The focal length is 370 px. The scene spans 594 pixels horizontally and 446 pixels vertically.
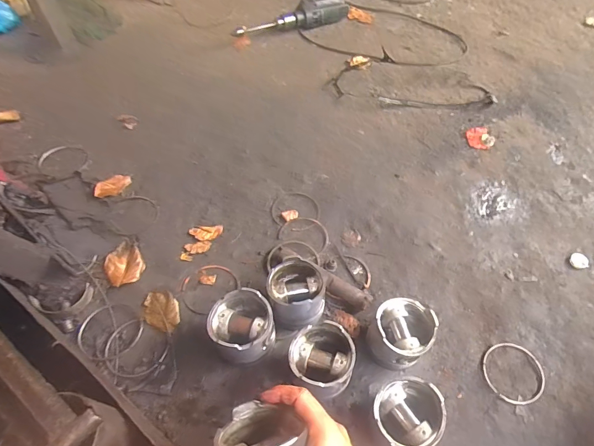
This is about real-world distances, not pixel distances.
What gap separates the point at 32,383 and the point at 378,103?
87.0 centimetres

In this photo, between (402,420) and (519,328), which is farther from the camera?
(519,328)

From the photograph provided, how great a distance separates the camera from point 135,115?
3.068ft

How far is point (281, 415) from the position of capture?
0.39 m

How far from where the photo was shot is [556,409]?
50.9 cm

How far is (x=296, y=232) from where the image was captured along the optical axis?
74.6cm

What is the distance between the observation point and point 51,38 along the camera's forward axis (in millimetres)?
1072

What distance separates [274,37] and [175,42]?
27.8cm

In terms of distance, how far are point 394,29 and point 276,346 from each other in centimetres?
106.8

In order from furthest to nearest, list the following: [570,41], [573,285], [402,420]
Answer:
1. [570,41]
2. [573,285]
3. [402,420]

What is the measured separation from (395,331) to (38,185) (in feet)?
2.35

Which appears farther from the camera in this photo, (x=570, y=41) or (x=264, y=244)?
(x=570, y=41)

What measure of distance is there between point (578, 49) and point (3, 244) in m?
1.52

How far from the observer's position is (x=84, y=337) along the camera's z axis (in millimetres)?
626

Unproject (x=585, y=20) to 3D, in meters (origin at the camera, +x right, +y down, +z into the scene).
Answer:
(0.992, -0.690, 1.230)

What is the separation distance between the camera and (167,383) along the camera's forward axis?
1.848 ft

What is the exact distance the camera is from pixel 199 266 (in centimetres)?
70.0

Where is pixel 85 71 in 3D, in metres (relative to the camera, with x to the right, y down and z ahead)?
(-0.538, -0.383, 1.049)

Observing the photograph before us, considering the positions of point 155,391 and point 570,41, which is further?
point 570,41

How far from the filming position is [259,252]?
0.72 metres

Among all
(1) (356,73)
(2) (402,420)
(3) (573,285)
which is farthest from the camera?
(1) (356,73)

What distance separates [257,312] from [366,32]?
0.96 m

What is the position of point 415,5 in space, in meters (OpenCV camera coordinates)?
(0.409, -0.730, 1.278)
